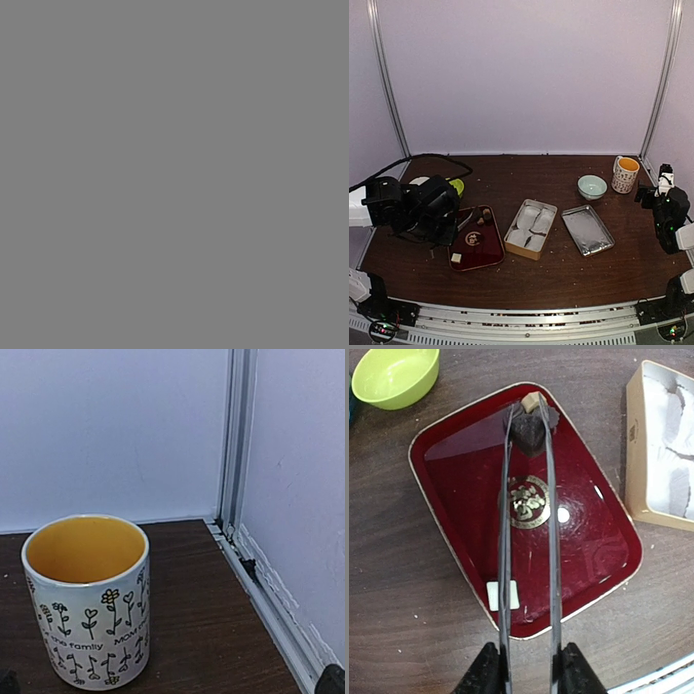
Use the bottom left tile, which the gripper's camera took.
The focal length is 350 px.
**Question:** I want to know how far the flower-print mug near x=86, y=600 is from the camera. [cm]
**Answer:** 20.1 cm

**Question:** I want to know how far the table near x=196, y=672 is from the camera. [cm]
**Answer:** 28.0 cm

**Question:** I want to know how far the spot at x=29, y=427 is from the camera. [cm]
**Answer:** 42.5 cm

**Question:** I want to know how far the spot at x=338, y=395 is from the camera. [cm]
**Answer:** 28.2 cm

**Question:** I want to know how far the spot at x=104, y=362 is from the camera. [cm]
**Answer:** 40.8 cm

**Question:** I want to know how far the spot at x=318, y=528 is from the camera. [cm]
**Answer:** 34.0 cm

